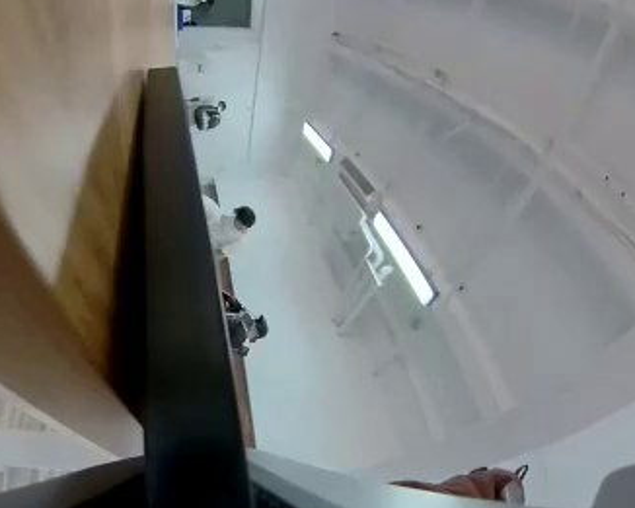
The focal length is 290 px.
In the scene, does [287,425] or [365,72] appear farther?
[365,72]

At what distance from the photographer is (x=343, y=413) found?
11.974 feet

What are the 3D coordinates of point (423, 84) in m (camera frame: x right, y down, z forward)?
(1.375, -2.036, 3.639)

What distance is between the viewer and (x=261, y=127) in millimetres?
6032

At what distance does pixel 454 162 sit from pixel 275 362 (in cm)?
320.1

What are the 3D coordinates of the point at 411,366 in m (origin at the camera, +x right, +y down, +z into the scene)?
(1.216, 1.327, 3.637)

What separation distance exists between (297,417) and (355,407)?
822mm

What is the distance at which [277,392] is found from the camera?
140.42 inches

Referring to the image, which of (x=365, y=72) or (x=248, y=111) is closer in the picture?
(x=365, y=72)

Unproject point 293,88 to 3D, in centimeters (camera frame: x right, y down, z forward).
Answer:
(-30.6, -328.4, 579.1)

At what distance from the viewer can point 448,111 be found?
3354 mm

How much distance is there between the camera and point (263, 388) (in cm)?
353.2

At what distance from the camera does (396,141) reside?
418.3 cm

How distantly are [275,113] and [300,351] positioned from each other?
15.291 ft

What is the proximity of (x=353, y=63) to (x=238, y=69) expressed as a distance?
2.03 metres

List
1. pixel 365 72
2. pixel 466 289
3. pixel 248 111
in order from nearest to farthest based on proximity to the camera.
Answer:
pixel 466 289 → pixel 365 72 → pixel 248 111

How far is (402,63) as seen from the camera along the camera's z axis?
392.4 centimetres

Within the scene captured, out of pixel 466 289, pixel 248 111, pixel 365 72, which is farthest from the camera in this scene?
pixel 248 111

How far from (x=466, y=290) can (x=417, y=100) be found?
2315 mm

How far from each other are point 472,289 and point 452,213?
2.700 ft

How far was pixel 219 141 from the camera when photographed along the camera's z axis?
5788 mm

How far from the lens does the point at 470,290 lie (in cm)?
311.4
